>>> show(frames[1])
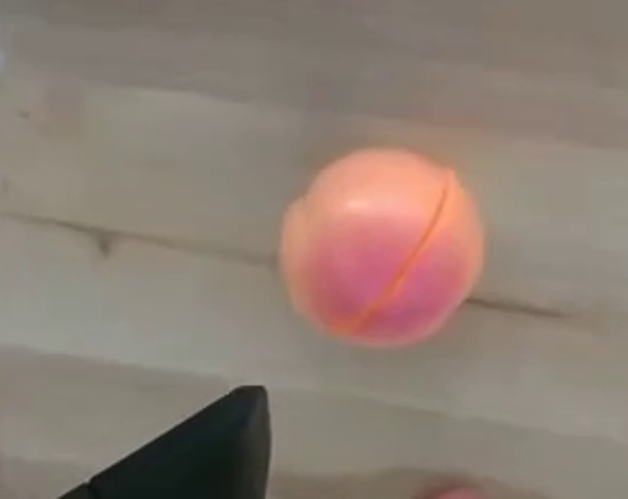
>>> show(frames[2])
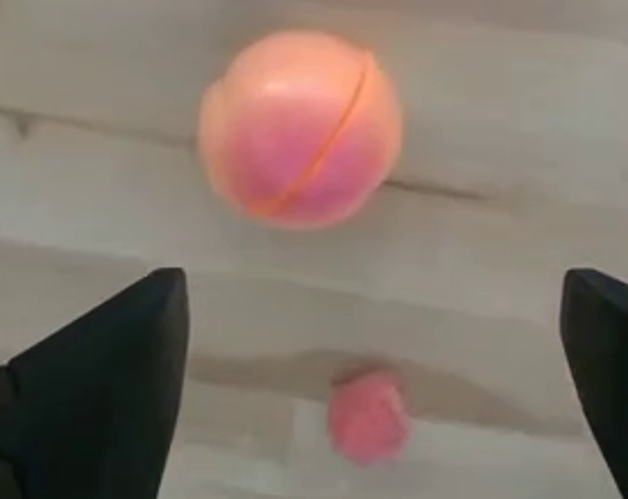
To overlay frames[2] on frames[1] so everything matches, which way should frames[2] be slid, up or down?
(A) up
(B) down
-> B
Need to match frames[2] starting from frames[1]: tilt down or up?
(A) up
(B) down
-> B
